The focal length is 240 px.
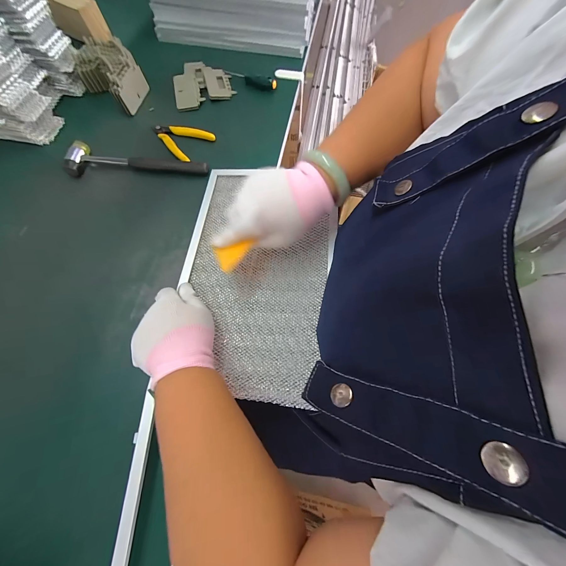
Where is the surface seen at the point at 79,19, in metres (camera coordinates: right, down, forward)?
(-0.431, -0.557, 0.509)

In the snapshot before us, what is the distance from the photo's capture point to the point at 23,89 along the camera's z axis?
39.4cm

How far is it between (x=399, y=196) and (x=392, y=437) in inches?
6.92

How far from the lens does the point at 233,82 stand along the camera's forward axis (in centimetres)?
51.8

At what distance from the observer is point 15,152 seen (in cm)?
44.0

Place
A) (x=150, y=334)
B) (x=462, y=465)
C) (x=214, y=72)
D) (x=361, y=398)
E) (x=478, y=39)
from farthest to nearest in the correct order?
(x=214, y=72)
(x=150, y=334)
(x=478, y=39)
(x=361, y=398)
(x=462, y=465)

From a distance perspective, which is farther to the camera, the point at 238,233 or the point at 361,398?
the point at 238,233

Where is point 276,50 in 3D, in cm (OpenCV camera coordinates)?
(-1.4, -52.5, 54.3)

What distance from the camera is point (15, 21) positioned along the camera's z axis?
388 mm

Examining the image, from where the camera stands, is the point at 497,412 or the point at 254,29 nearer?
the point at 497,412

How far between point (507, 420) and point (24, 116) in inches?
27.51

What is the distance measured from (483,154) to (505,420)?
15.5 cm

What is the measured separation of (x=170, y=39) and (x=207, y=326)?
685 mm

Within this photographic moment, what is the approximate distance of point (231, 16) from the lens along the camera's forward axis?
0.504m

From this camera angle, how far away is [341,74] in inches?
31.36

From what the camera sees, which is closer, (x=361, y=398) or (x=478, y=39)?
(x=361, y=398)

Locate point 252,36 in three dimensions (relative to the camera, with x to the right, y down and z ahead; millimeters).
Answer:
(-67, -540, 527)

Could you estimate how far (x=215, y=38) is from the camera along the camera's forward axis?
0.538m

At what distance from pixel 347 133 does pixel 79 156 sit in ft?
1.486

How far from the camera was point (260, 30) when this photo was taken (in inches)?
20.27

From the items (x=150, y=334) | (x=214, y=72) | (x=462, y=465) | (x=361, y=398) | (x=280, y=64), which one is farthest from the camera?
(x=280, y=64)

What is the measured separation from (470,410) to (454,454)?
0.021 metres

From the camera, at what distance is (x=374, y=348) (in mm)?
174
